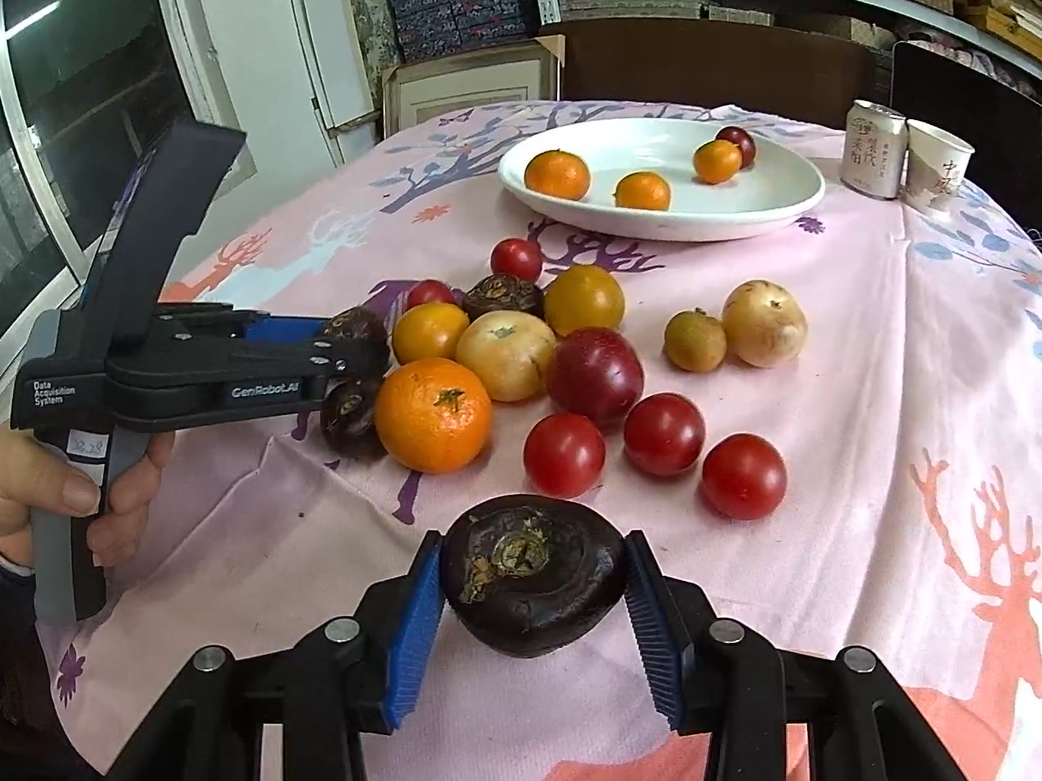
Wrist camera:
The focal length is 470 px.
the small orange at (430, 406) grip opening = 1.7 in
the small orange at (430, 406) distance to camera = 6.4 in
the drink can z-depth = 10.6 in
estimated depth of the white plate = 11.8 in
